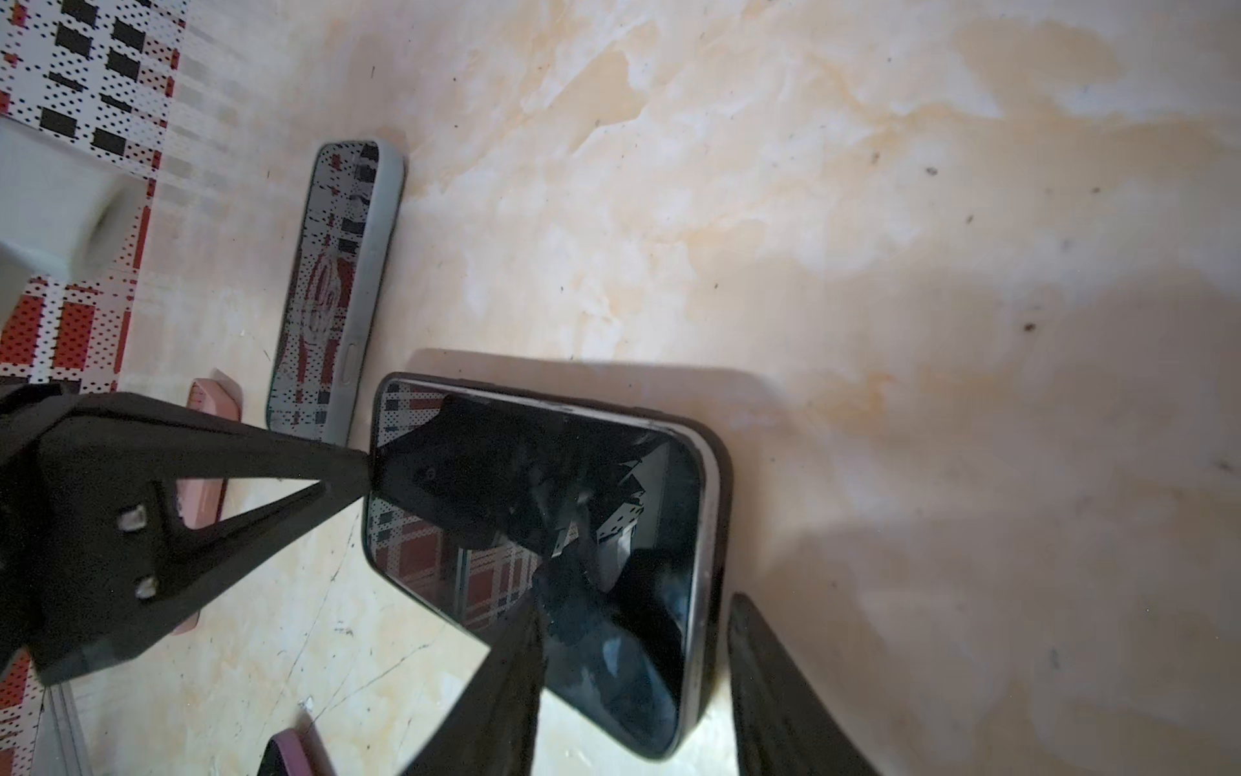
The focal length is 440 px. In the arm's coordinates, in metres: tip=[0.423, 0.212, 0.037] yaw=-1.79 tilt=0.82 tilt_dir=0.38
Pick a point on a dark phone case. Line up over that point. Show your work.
Dark phone case: at (712, 571)
Where the gripper would land: (645, 614)
Error right in the image: about 0.015 m
Error up in the image: about 0.010 m
Image right, in the arm's axes = (cos(yaw), sin(yaw)) = (cos(-1.79), sin(-1.79)) = (-0.217, -0.976)
Image up, in the arm's axes = (-sin(yaw), cos(yaw)) = (0.976, -0.217)
Move = error right * image right + error up * image up = 0.015 * (-0.217, -0.976) + 0.010 * (0.976, -0.217) = (0.007, -0.017) m
Target = tip + move = (0.423, 0.212) + (0.007, -0.017) = (0.430, 0.195) m
Distance to move = sqrt(0.007^2 + (-0.017)^2) = 0.018 m
Lined up already (within 0.02 m)? 0.018 < 0.02, so yes
